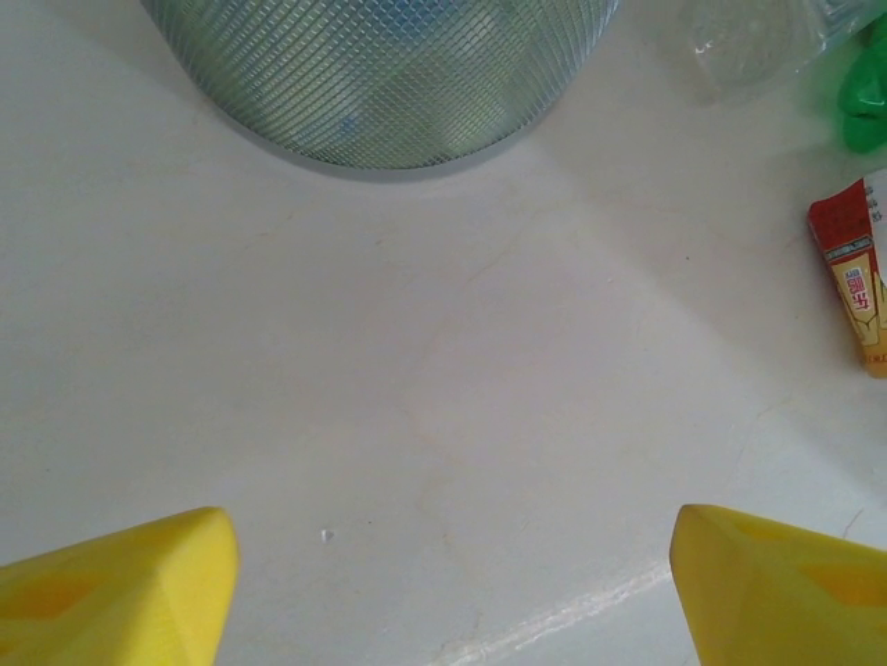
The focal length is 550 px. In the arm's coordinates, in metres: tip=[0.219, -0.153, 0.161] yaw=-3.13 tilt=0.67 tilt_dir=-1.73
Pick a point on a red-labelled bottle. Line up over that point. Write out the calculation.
Red-labelled bottle: pixel (853, 271)
Spot straight below the gripper: (407, 485)
Error right in the picture ≈ 0.203 m
Error up in the picture ≈ 0.093 m
Picture right, in the arm's axes = (cos(yaw), sin(yaw)) = (cos(-3.13), sin(-3.13)) = (-1.000, -0.012)
Picture up, in the arm's axes = (-sin(yaw), cos(yaw)) = (0.012, -1.000)
Move = error right × picture right + error up × picture up = 0.203 × (-1.000, -0.012) + 0.093 × (0.012, -1.000) = (-0.202, -0.095) m
Target = tip + move = (0.219, -0.153) + (-0.202, -0.095) = (0.017, -0.248) m
Distance to move = √((-0.202)² + (-0.095)²) = 0.223 m
Already lined up (within 0.02 m)? 0.223 ≥ 0.02, so no
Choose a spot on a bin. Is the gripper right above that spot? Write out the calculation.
Bin: pixel (374, 83)
Spot straight below the gripper: (407, 485)
Error right in the picture ≈ -0.016 m
Error up in the picture ≈ 0.135 m
Picture right, in the arm's axes = (cos(yaw), sin(yaw)) = (cos(-3.13), sin(-3.13)) = (-1.000, -0.012)
Picture up, in the arm's axes = (-sin(yaw), cos(yaw)) = (0.012, -1.000)
Move = error right × picture right + error up × picture up = -0.016 × (-1.000, -0.012) + 0.135 × (0.012, -1.000) = (0.018, -0.135) m
Target = tip + move = (0.219, -0.153) + (0.018, -0.135) = (0.237, -0.288) m
Distance to move = √(0.018² + (-0.135)²) = 0.136 m
Lined up (within 0.02 m)? 0.136 ≥ 0.02, so no
